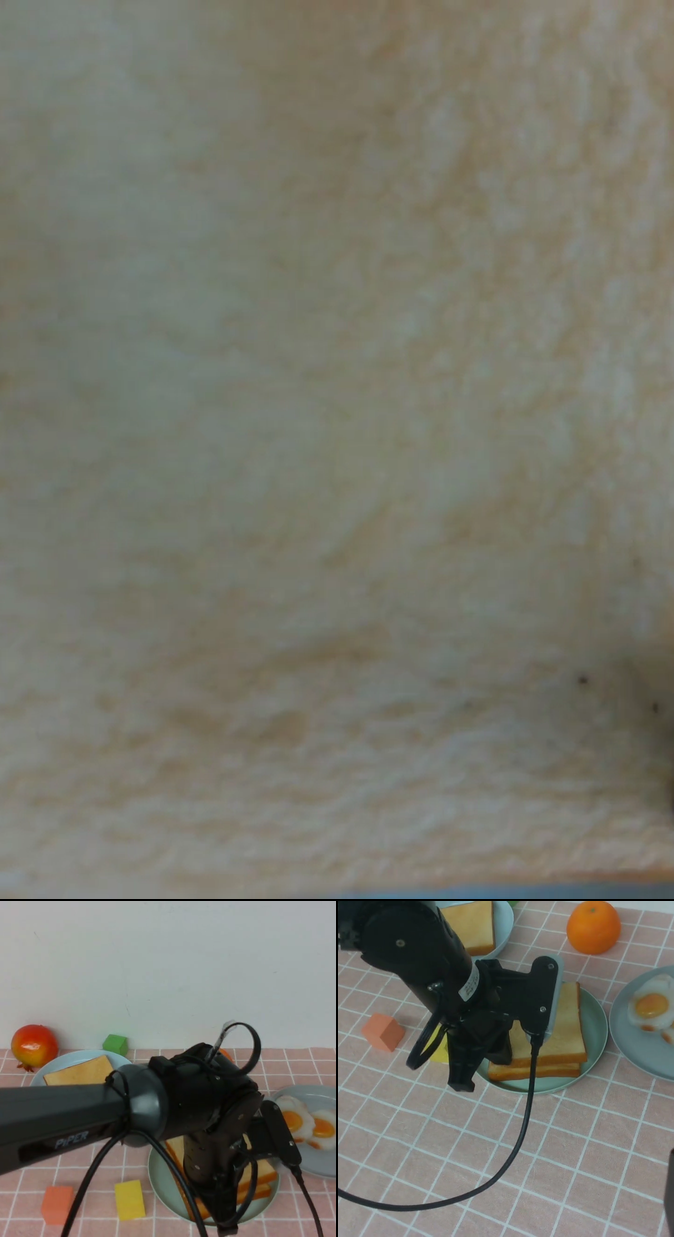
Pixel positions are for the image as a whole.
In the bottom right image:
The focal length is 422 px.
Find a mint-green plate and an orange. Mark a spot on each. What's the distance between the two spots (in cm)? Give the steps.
Mint-green plate: at (594, 1037), depth ≈ 54.5 cm
Orange: at (593, 927), depth ≈ 59.1 cm
Gap in the image plane ≈ 15.7 cm
Depth gap = 59.1 - 54.5 = 4.6 cm
Distance = √(gap in the image plane² + depth gap²) = √(15.7² + 4.6²) = 16.4 cm
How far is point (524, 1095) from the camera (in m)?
0.522
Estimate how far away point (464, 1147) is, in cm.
49.8
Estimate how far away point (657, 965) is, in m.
0.603
